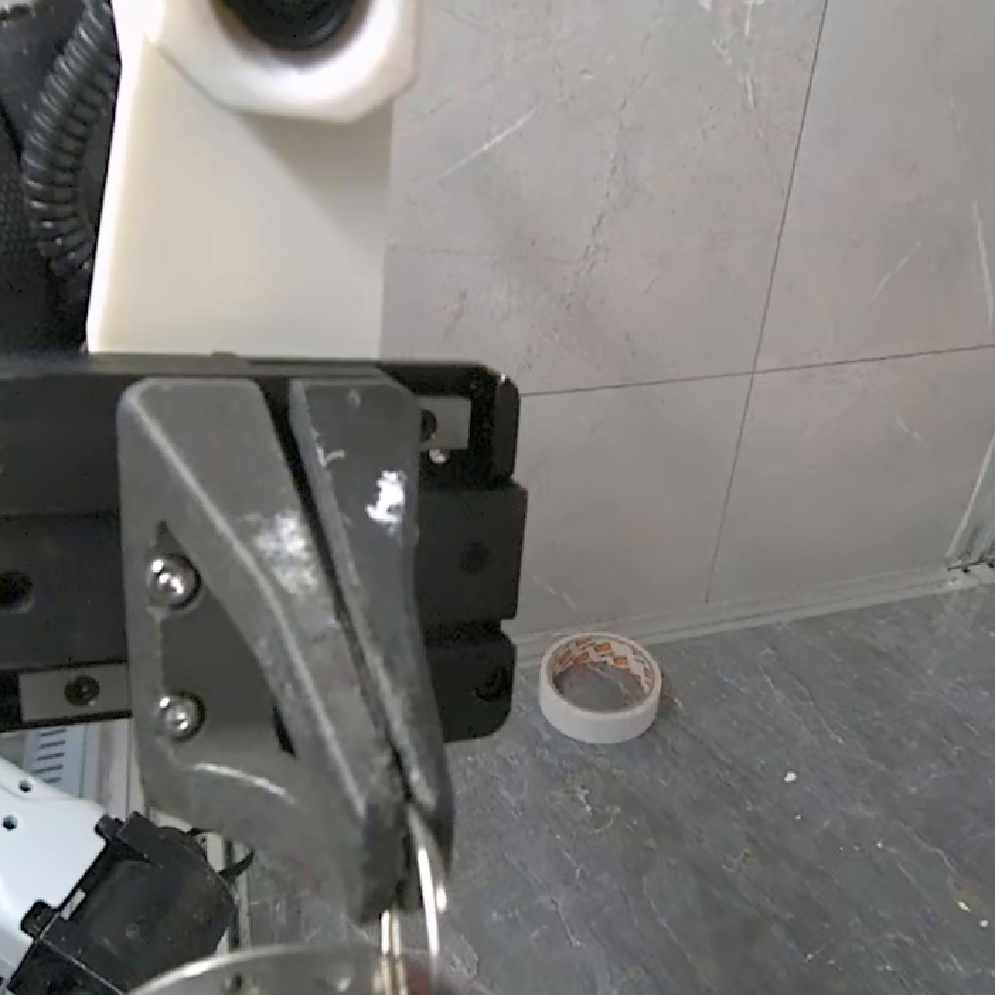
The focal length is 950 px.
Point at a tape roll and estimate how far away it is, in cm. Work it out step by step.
Location: (597, 677)
Opposite edges: (539, 689), (661, 689)
Apparent size = 661 - 539 = 122 px
Actual size ≈ 9.2 cm
Depth = focal length · actual size / apparent size = 950 · 9.2 / 122 = 71.6 cm
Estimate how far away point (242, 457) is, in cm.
13.4
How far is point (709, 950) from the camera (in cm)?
56.8
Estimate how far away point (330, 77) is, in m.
0.131
